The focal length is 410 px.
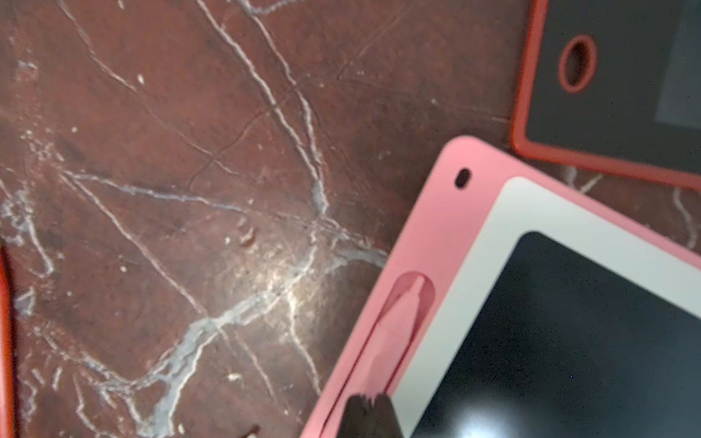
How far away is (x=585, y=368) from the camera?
0.321 feet

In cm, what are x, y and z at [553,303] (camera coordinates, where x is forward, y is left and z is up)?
(9.6, -4.8, -1.8)

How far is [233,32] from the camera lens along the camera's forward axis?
9.9cm

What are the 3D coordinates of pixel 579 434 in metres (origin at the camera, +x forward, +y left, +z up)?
(0.101, -0.055, -0.048)

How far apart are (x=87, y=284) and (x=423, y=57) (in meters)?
0.109

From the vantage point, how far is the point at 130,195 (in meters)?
0.113

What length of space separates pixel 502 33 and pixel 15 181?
13.5 cm

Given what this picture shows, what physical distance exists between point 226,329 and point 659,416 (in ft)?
0.358

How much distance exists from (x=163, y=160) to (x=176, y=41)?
1.13 inches

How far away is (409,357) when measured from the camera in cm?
10.4

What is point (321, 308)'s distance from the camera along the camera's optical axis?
0.361 ft

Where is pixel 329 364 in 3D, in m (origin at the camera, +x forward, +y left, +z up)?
(0.113, 0.005, -0.036)

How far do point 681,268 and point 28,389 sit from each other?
17.9 cm

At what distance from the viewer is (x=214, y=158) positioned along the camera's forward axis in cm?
10.7

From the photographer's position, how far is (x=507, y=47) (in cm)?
9.0

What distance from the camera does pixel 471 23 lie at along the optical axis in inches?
3.54

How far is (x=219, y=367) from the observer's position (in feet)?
0.389

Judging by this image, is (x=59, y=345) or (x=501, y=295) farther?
(x=59, y=345)

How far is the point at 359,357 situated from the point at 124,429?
0.076 metres
